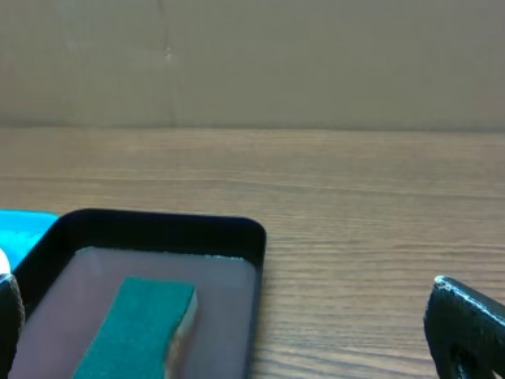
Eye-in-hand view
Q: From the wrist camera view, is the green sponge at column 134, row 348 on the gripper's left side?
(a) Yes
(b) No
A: a
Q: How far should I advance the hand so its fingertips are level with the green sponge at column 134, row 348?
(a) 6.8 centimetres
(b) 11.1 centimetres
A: b
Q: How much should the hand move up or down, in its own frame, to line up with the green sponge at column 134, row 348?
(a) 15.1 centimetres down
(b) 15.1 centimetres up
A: a
